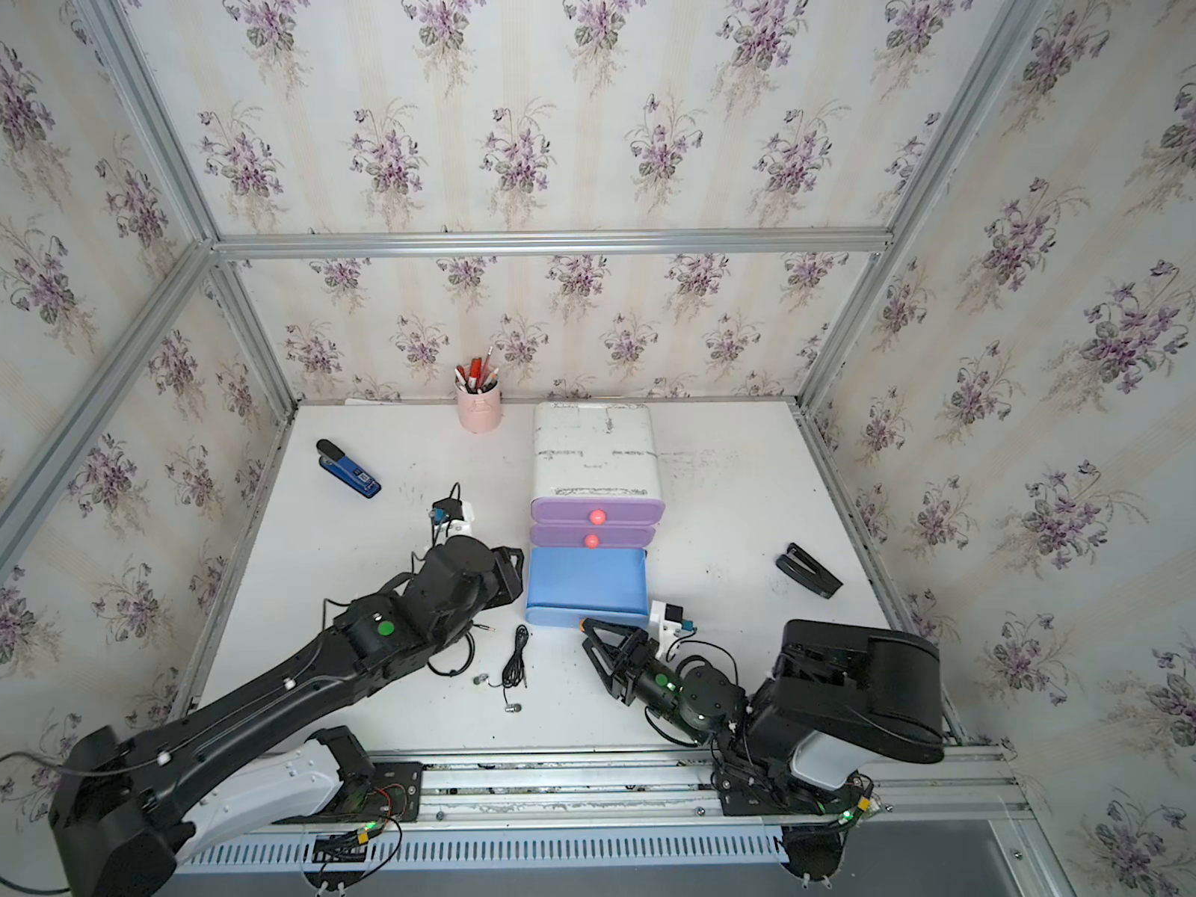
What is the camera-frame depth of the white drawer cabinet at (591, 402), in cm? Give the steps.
Edges: (534, 402), (648, 401)
Physical span: about 18.9 cm
Span in pixels = sqrt((648 - 534)^2 + (402 - 401)^2) = 114 px
Focal length: about 550 px
Depth = focal length * physical span / span in pixels = 550 * 18.9 / 114 = 91.2 cm
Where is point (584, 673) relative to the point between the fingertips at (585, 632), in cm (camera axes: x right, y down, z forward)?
0.4, 8.2, 5.6
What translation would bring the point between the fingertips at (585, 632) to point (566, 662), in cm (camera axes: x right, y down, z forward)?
-2.3, 7.1, 7.2
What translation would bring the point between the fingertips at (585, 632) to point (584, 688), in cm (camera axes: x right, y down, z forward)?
0.2, 10.1, 4.5
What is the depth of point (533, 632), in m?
0.889
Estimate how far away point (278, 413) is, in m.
1.238
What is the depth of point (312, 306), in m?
1.072
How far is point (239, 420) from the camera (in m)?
1.092
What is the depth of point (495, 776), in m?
0.765
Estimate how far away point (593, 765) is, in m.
0.781
